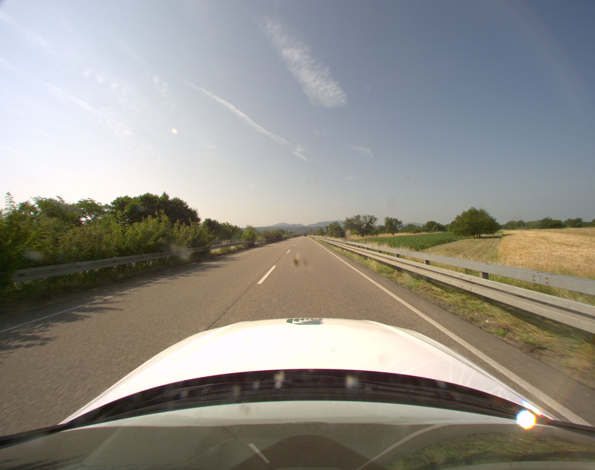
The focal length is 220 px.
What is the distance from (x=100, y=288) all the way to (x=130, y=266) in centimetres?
225

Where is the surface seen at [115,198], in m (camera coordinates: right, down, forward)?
(-33.79, -6.37, 40.45)

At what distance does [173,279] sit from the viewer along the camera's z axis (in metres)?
8.10

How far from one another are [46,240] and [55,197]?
46.5 metres

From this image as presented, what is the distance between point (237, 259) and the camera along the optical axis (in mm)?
14481

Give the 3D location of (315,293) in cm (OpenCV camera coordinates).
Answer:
(36, 155, 587)

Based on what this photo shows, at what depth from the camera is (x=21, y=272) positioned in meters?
5.22

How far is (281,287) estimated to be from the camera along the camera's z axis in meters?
6.49

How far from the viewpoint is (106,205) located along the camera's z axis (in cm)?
4151

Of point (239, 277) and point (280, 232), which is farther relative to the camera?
point (280, 232)

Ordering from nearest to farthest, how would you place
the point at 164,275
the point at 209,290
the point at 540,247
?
the point at 209,290 → the point at 164,275 → the point at 540,247

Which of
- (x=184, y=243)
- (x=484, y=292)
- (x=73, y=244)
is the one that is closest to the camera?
(x=484, y=292)

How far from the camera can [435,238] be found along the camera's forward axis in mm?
48974

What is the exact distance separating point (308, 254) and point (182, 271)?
901 centimetres

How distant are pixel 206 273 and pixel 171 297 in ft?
11.9

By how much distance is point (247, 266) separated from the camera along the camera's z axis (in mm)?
11207

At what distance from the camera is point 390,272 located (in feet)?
28.6

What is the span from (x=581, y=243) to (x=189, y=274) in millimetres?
39577

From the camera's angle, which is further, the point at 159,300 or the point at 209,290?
the point at 209,290

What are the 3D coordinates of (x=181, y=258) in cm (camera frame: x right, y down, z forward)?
(-674, 140, 1252)

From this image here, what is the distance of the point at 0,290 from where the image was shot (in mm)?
5100

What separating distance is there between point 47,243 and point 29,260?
3.91ft

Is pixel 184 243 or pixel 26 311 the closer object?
pixel 26 311
